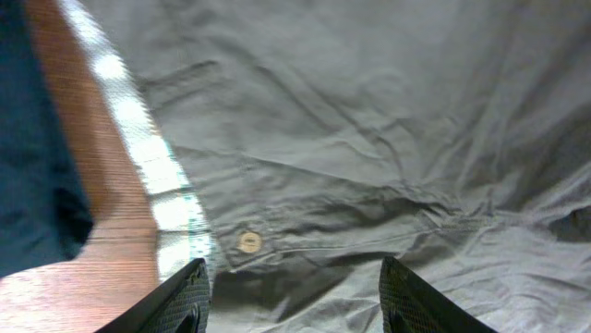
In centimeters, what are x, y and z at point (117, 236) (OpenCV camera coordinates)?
(-12.5, 4.8, 20.7)

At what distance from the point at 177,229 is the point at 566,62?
12.93 inches

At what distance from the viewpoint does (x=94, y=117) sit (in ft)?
0.58

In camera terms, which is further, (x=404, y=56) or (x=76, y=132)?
(x=404, y=56)

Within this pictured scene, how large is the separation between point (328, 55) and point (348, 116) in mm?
44

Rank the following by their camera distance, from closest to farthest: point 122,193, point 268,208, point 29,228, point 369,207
point 29,228 → point 122,193 → point 268,208 → point 369,207

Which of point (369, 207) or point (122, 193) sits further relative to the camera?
point (369, 207)

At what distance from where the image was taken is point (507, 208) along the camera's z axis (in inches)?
11.11

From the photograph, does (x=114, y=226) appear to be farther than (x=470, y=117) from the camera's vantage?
No

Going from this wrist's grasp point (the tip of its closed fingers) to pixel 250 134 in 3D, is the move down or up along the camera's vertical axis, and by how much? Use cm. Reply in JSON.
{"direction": "up", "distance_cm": 5.5}

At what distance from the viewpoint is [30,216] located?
0.530 feet

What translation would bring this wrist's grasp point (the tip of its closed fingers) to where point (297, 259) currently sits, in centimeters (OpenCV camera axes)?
(0.2, 4.3, 15.6)

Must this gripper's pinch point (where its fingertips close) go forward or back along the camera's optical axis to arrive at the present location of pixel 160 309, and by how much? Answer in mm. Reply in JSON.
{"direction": "back", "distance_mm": 32}

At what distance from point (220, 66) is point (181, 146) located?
57 mm

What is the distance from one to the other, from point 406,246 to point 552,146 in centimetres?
15.9

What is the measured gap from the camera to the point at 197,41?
173 mm

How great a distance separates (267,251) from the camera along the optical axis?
240mm

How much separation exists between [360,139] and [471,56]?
0.10 meters

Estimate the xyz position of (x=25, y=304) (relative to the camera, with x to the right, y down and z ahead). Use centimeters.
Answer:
(-19.2, 9.7, 21.0)

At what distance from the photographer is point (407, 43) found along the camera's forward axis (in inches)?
7.96

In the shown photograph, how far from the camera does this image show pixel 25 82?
150mm

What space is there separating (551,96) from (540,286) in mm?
230

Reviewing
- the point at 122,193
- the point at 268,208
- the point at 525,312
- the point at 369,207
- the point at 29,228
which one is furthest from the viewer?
the point at 525,312

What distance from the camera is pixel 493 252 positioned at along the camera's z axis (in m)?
0.30

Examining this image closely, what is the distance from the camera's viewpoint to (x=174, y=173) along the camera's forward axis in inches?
7.84

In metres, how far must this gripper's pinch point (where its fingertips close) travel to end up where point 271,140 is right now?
0.12

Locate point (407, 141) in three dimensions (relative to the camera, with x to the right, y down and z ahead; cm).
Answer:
(8.6, -2.0, 23.1)
